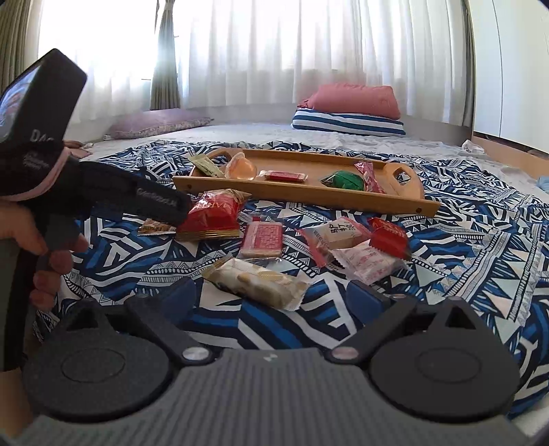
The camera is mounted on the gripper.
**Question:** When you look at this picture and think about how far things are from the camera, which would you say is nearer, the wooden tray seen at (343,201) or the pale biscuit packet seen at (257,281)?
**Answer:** The pale biscuit packet.

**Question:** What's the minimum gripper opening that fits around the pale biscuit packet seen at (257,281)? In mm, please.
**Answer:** 24 mm.

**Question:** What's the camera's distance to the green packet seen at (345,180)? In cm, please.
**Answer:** 34.5 cm.

